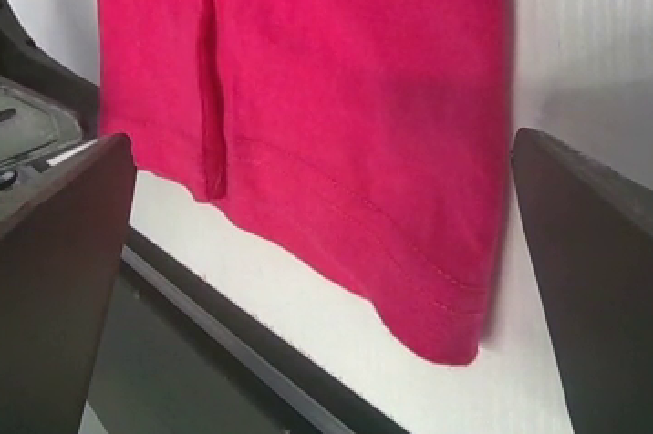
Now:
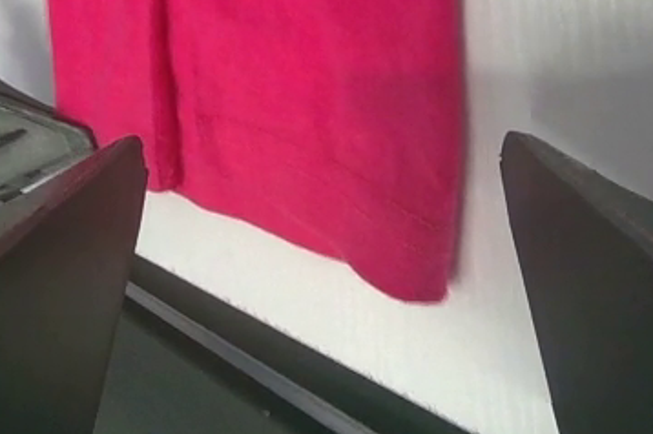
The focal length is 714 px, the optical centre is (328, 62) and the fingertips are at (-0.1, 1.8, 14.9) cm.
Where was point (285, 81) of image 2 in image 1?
[325, 113]
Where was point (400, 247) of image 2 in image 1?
[431, 304]
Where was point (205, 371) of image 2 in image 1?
[230, 380]
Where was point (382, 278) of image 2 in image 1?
[409, 333]
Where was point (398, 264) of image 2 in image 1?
[428, 321]
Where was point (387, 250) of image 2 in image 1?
[417, 305]
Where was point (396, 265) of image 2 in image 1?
[425, 322]
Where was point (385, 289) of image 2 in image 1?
[413, 345]
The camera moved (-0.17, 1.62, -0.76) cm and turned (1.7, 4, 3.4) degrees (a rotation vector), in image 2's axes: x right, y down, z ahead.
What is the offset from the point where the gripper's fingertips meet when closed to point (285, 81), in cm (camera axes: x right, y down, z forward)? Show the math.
Same point in image 1: (325, 113)
Lens distortion: small
Without the rotation = (325, 113) rotated by (-1.7, -4, -3.4) degrees = (279, 136)
Shift in y = 136 − 81 = 55 px
Pixels from centre = 136 − 62 = 74 px
Depth = (focal length × move down − pixels from centre × move ahead) ÷ shift = (714 × 1.62 − 74 × (-0.76)) ÷ 55 = (1156.68 − (-56.24)) ÷ 55 = 1212.92 ÷ 55 = 22.1 cm
Right of the camera = (x − centre x) × depth ÷ focal length = (285 − 328) × 22.1 ÷ 714 = -1.3 cm
Down from the camera = (y − centre y) × depth ÷ focal length = (81 − 62) × 22.1 ÷ 714 = 0.6 cm
From the fingertips = (right, down, depth) − fingertips = (-1.3, 0.6, 22.1) − (-0.1, 1.8, 14.9) = (-1.2, -1.2, 7.2) cm
If I closed now, would that point be between the fingertips? no
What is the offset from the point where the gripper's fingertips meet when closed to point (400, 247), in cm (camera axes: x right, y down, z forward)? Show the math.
Same point in image 1: (431, 304)
Lens distortion: small
Without the rotation = (431, 304) rotated by (-1.7, -4, -3.4) degrees = (396, 321)
Shift in y = 321 − 247 = 74 px
Pixels from centre = 321 − 62 = 259 px
Depth = (focal length × move down − pixels from centre × move ahead) ÷ shift = (714 × 1.62 − 259 × (-0.76)) ÷ 74 = (1156.68 − (-196.84)) ÷ 74 = 1353.52 ÷ 74 = 18.3 cm
Right of the camera = (x − centre x) × depth ÷ focal length = (400 − 328) × 18.3 ÷ 714 = 1.8 cm
Down from the camera = (y − centre y) × depth ÷ focal length = (247 − 62) × 18.3 ÷ 714 = 4.7 cm
From the fingertips = (right, down, depth) − fingertips = (1.8, 4.7, 18.3) − (-0.1, 1.8, 14.9) = (1.9, 2.9, 3.4) cm
If I closed now, would that point be between the fingertips? no
